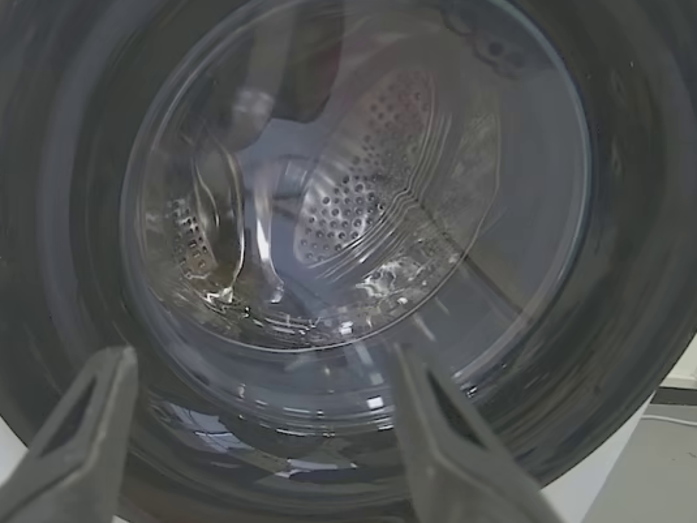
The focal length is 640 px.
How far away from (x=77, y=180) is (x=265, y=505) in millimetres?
256

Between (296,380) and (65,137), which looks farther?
(296,380)

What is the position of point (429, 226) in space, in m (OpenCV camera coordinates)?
(0.055, -0.024, 0.455)

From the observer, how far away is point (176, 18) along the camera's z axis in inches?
12.16

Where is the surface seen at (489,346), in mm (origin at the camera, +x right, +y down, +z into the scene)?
(101, 63, 477)

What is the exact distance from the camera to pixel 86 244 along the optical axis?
0.339 meters

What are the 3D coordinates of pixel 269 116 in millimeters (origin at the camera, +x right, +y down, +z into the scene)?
(-49, -86, 373)

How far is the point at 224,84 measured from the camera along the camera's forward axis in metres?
0.347

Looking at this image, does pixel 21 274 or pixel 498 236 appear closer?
pixel 21 274

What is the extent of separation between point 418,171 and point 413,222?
0.124 feet

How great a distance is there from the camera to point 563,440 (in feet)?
1.556

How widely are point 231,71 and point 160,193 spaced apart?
81 mm

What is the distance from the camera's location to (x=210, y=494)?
16.38 inches

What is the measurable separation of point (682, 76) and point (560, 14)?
0.081 m

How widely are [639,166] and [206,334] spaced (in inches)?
11.65

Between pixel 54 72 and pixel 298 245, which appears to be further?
pixel 298 245

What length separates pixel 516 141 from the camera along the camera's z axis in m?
0.432

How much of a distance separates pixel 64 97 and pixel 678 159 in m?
0.359

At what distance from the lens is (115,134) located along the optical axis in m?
0.324

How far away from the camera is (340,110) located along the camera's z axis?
0.389 metres

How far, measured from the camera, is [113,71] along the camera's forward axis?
0.305m
